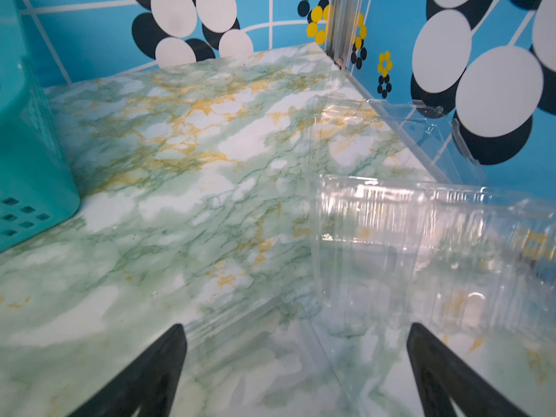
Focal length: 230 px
Q1. Taking depth into account, what's the distance between the point at column 271, row 33 and the point at column 522, row 108? (in millimeters) Number only.
A1. 356

Q2. The point at column 418, row 338 and the point at column 144, row 29: which of them is farther from the lens?
A2. point at column 144, row 29

Q3. If I'm looking through this camera, how far away is the point at column 326, row 293? (in millimeters) Number only.
A3. 179

Q4. Report the point-to-point distance between the point at column 529, row 116 and the point at column 144, row 29. (in millimeters) Number only.
A4. 467

Q5. Is the point at column 522, row 108 less than 160 mm out from the lens? Write 1 for yes and 0 for no.
A5. 0

Q6. What is the distance between the camera and the point at column 529, row 116? (in millimeters) Number only.
A6. 208

